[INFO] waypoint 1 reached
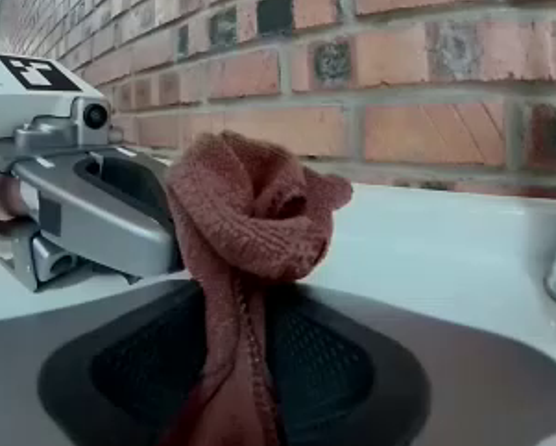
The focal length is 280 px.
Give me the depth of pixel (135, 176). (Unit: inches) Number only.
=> 6.0
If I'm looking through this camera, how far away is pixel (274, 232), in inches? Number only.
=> 3.3
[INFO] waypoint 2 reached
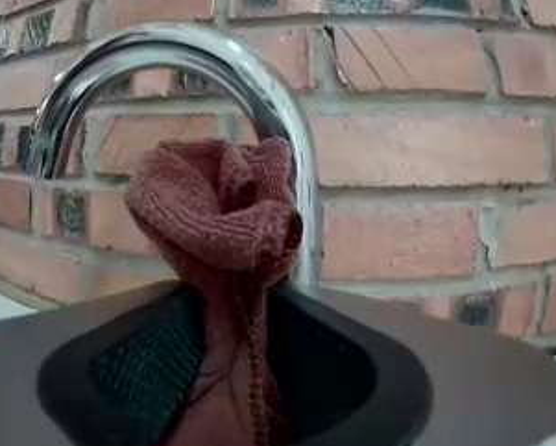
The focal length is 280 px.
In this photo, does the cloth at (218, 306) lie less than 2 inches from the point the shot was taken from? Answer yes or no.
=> No
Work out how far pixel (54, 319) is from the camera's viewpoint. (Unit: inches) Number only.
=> 2.4
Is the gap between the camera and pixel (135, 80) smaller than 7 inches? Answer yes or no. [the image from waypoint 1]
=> No
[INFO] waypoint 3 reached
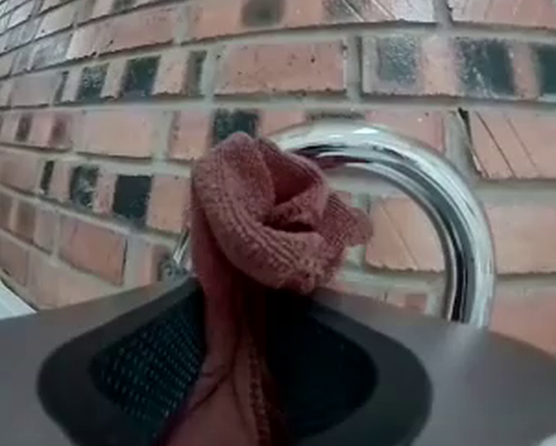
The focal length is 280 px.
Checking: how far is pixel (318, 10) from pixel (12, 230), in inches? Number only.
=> 18.6
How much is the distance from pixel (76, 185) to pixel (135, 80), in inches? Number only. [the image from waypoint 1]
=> 15.1
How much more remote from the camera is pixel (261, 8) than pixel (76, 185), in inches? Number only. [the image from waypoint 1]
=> 5.0
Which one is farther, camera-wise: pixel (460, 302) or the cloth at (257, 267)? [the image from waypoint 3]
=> pixel (460, 302)
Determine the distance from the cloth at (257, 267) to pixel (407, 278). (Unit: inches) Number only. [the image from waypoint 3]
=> 5.8
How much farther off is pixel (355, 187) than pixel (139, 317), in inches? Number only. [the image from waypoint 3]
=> 4.8
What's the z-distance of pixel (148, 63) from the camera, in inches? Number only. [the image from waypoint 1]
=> 13.9
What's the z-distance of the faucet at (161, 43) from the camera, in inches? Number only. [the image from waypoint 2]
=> 3.7
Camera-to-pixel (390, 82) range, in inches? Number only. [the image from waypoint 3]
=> 7.3
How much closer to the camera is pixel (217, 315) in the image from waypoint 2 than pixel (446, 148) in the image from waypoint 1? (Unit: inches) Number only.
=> 3.9
